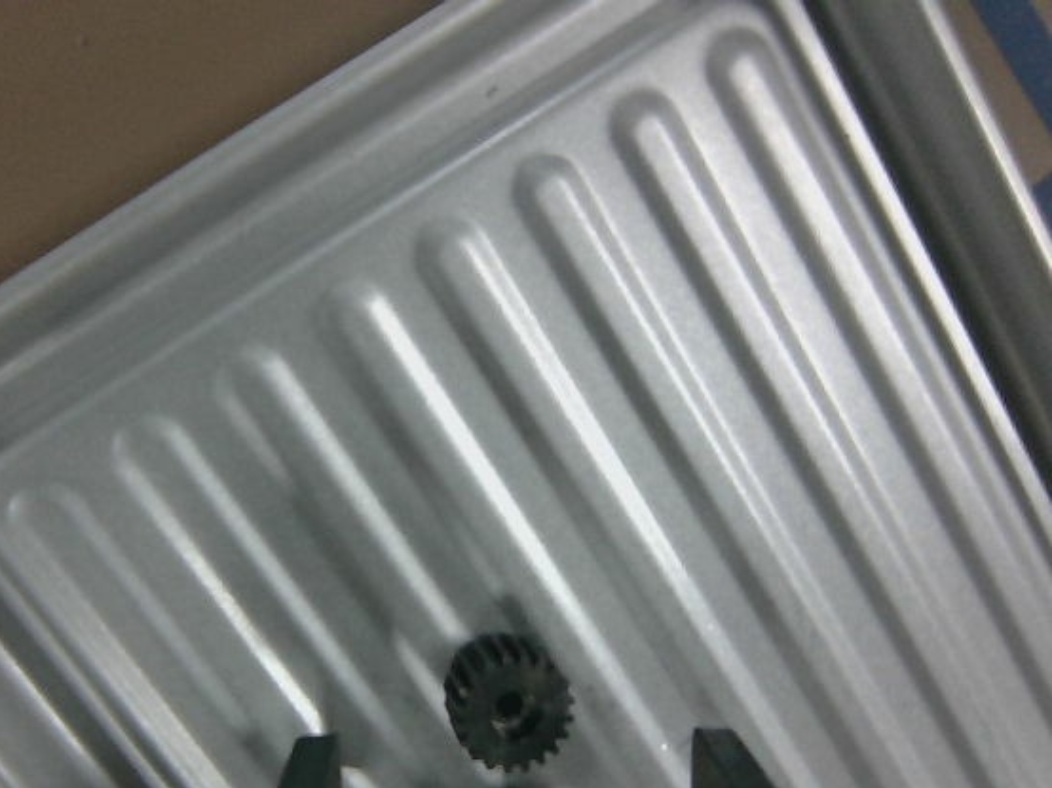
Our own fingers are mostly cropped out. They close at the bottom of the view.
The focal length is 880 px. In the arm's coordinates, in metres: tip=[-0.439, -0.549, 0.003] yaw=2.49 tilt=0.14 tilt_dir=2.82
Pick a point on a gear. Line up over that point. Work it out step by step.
Gear: pixel (506, 692)
Spot straight below the gripper: (509, 764)
Error right in the picture ≈ -0.003 m
Error up in the picture ≈ 0.018 m
Picture right, in the arm's axes = (cos(yaw), sin(yaw)) = (cos(2.49), sin(2.49)) = (-0.795, 0.606)
Picture up, in the arm's axes = (-sin(yaw), cos(yaw)) = (-0.606, -0.795)
Move = error right * picture right + error up * picture up = -0.003 * (-0.795, 0.606) + 0.018 * (-0.606, -0.795) = (-0.009, -0.016) m
New position = tip + move = (-0.439, -0.549) + (-0.009, -0.016) = (-0.448, -0.565) m
Distance to move = sqrt((-0.009)^2 + (-0.016)^2) = 0.018 m
Lined up before moving (within 0.02 m)? 0.018 < 0.02, so yes
